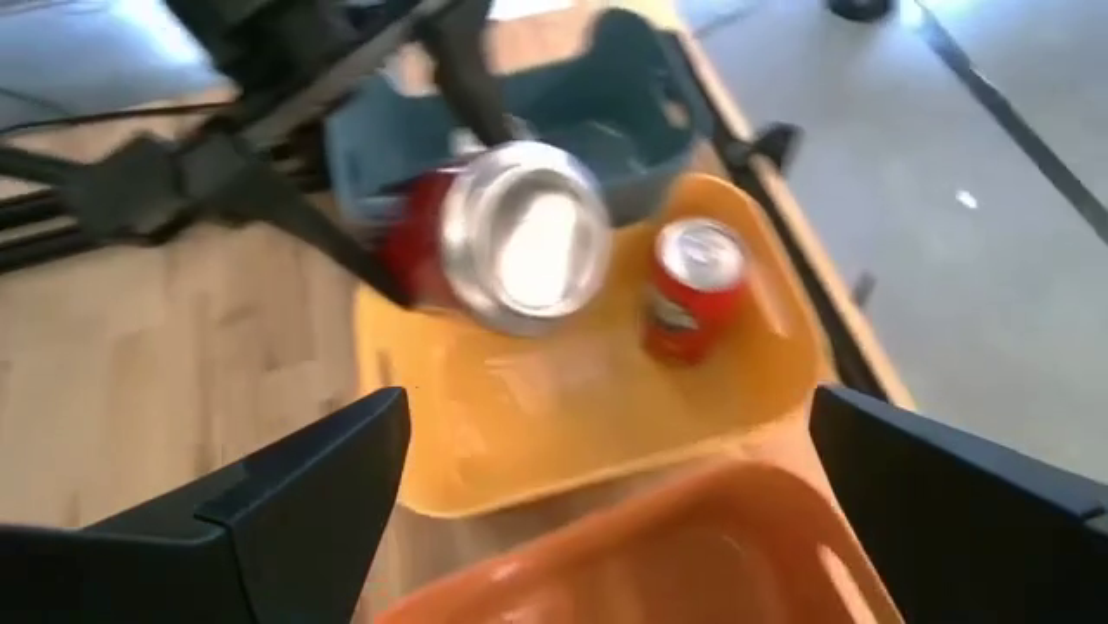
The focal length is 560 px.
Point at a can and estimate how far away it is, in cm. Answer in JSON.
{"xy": [698, 267], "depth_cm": 35.3}
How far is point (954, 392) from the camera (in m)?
1.29
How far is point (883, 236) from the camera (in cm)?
149.0
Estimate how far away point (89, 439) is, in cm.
45.3
